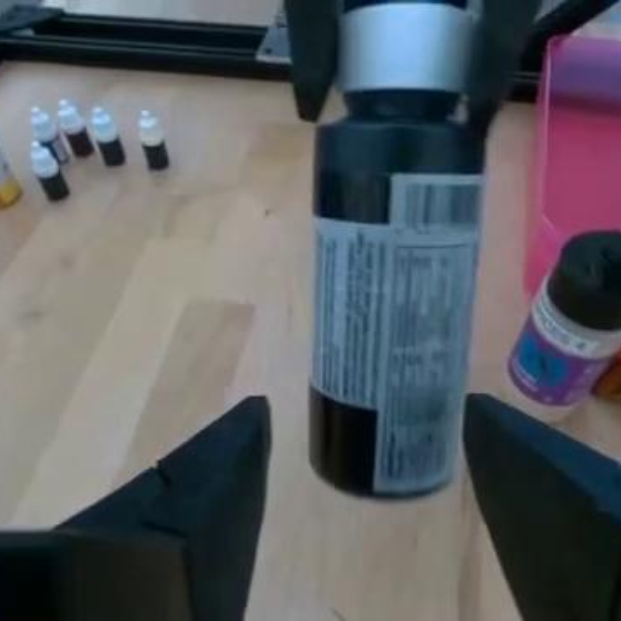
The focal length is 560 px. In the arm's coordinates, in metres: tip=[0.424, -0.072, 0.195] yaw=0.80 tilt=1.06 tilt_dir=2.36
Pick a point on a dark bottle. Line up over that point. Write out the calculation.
Dark bottle: pixel (392, 326)
Spot straight below the gripper: (363, 413)
Error right in the picture ≈ 0.004 m
Error up in the picture ≈ 0.009 m
Picture right, in the arm's axes = (cos(yaw), sin(yaw)) = (cos(0.80), sin(0.80)) = (0.697, 0.717)
Picture up, in the arm's axes = (-sin(yaw), cos(yaw)) = (-0.717, 0.697)
Move = error right × picture right + error up × picture up = 0.004 × (0.697, 0.717) + 0.009 × (-0.717, 0.697) = (-0.004, 0.009) m
New position = tip + move = (0.424, -0.072) + (-0.004, 0.009) = (0.420, -0.063) m
Distance to move = √((-0.004)² + 0.009²) = 0.010 m
Lined up before the move (within 0.02 m)? 0.010 < 0.02, so yes
